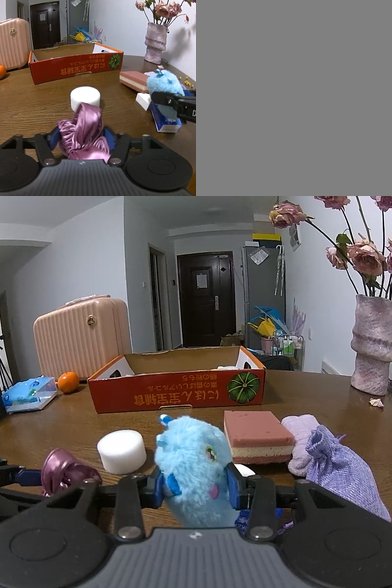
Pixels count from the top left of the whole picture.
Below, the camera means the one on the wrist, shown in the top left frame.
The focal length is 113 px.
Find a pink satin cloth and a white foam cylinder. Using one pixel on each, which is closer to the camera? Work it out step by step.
Pink satin cloth: at (85, 129), depth ≈ 11.7 cm
White foam cylinder: at (85, 98), depth ≈ 20.7 cm
Compare the depths: 11.7 < 20.7
Answer: pink satin cloth
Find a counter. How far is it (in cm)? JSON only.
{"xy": [23, 108], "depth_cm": 23.2}
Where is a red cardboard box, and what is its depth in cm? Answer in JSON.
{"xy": [75, 68], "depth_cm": 33.9}
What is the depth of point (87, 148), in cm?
10.8
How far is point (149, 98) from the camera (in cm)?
22.6
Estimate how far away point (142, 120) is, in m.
0.204
